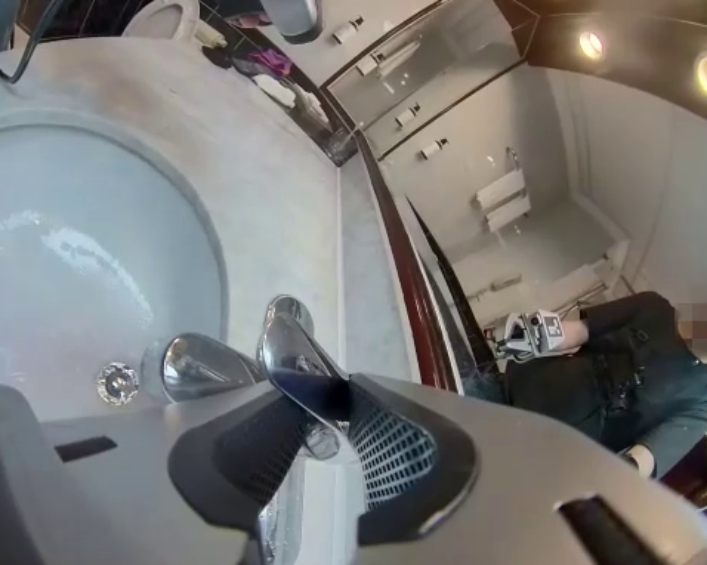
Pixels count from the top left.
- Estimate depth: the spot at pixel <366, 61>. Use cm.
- It's roughly 84.0 centimetres from the lens.
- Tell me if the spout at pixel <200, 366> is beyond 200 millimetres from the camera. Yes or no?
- No.
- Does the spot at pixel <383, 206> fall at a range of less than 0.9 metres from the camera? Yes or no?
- Yes.
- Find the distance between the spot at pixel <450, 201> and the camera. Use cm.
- Estimated at 142.9 centimetres.
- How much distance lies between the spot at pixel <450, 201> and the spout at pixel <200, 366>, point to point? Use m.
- ~1.637 metres
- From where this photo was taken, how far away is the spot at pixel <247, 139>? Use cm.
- 33.7 centimetres, roughly.
